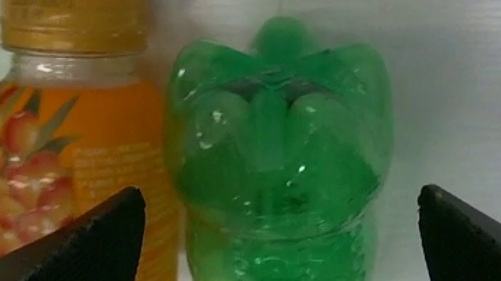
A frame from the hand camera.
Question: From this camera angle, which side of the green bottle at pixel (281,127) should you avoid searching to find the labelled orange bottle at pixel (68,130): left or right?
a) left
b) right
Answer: b) right

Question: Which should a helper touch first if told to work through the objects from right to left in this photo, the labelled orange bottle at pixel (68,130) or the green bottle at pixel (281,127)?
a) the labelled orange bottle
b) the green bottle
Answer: b) the green bottle

